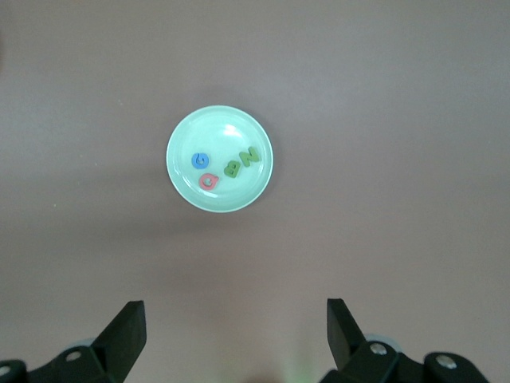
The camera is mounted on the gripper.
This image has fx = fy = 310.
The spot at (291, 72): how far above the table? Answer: Around 0.0 cm.
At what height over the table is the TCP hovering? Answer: Around 45.3 cm.
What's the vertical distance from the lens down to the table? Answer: Around 60.2 cm.
